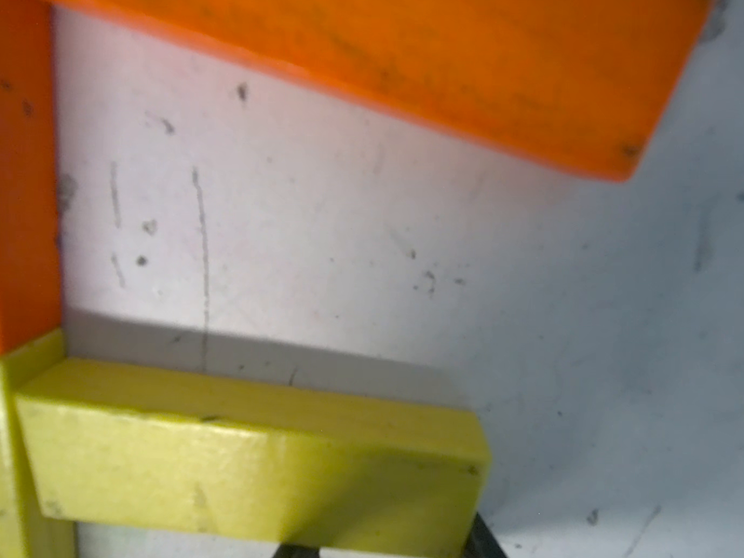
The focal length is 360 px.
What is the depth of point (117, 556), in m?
0.100
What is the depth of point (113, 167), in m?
0.065
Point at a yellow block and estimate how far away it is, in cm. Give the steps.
Pixel: (164, 449)
Endpoints: (23, 433), (481, 486)
Apparent size = sqrt((481 - 23)^2 + (486 - 433)^2) = 461 px
True size ≈ 8.8 cm
Distance from the camera = focal length * true size / apparent size = 360 * 8.8 / 461 = 6.9 cm
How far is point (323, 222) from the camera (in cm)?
6.9
